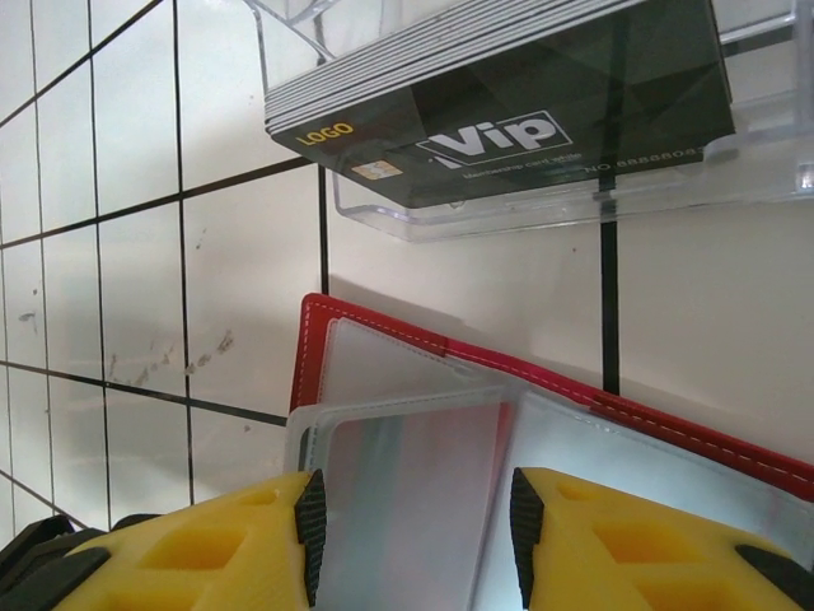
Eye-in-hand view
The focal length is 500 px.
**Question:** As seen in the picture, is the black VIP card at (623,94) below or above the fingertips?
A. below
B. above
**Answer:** B

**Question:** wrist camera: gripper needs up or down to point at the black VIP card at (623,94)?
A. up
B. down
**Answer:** A

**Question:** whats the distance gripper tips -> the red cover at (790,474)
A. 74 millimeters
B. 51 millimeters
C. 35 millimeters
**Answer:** A

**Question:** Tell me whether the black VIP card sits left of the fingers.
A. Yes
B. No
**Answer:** B

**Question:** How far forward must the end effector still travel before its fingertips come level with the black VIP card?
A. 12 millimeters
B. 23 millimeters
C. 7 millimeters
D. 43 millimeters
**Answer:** B

